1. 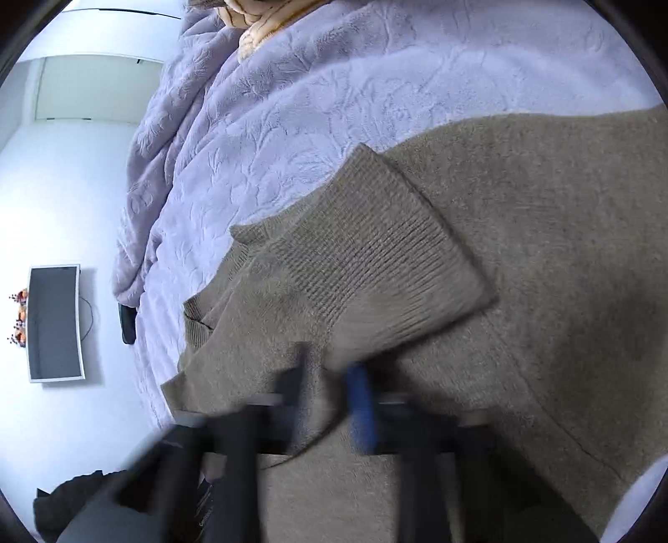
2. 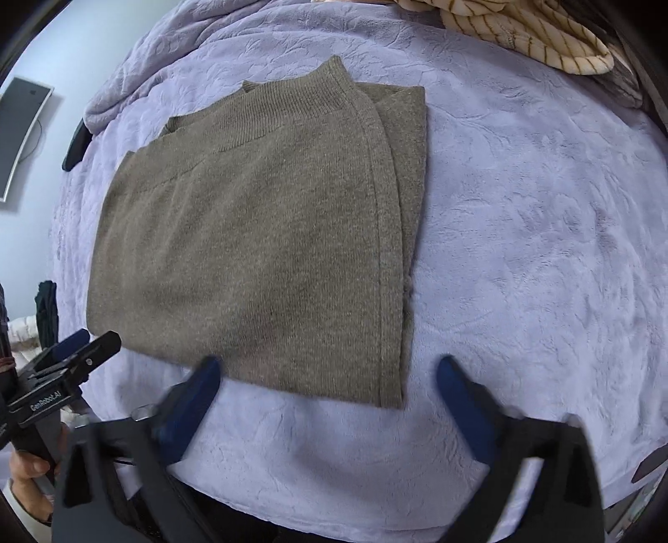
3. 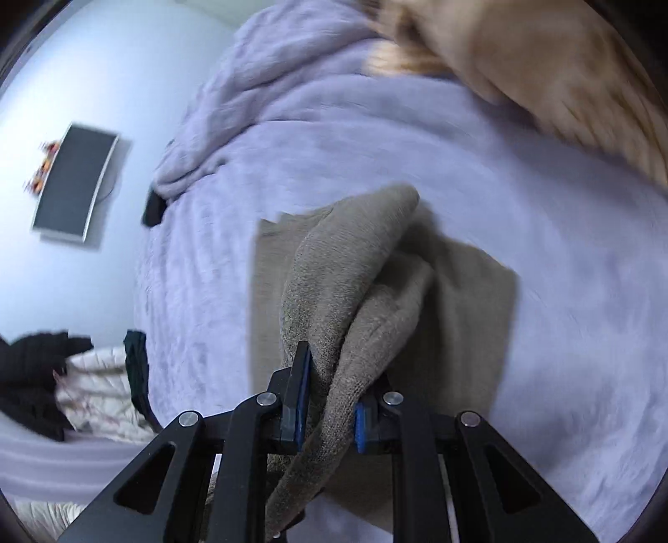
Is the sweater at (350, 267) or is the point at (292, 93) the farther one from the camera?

The point at (292, 93), by depth.

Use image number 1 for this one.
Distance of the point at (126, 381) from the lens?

About 1.097 metres from the camera.

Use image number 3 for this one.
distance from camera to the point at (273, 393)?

0.078 metres from the camera.

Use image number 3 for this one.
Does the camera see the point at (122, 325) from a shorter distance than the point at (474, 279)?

No

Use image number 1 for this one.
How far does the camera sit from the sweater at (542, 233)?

0.065 metres from the camera.

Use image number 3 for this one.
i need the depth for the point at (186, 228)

I'd say 0.488 metres.

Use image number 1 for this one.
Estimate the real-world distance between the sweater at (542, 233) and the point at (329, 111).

Around 0.130 metres, point to point.

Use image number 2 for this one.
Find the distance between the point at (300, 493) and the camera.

Roughly 0.156 metres from the viewpoint.

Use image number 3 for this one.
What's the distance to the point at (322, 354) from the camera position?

Maybe 0.103 metres.

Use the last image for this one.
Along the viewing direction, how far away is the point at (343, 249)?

I'd say 0.132 metres.

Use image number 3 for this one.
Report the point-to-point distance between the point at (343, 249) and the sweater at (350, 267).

It comes to 0.011 metres.

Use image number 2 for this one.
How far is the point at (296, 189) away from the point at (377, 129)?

Close to 0.074 metres.

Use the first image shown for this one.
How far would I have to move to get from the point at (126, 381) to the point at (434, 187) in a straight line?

They're about 1.717 metres apart.

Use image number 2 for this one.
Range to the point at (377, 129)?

Depth: 0.155 metres.

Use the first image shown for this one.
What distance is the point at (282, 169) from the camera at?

Roughly 0.156 metres from the viewpoint.

